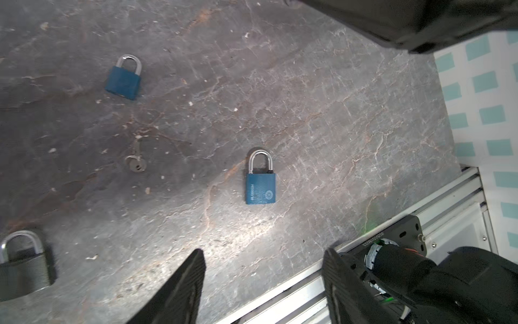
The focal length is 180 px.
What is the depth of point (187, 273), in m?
0.07
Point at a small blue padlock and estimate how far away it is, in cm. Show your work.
Pixel: (123, 83)
Opposite edges: (119, 95), (132, 55)
Size in the image = sqrt((132 - 119)^2 + (95 - 55)^2) = 42 px
True size ≈ 4.6 cm
Distance = focal length * true size / size in the image = 180 * 4.6 / 42 = 19.7 cm
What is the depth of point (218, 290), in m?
0.21
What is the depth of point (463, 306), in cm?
16.4
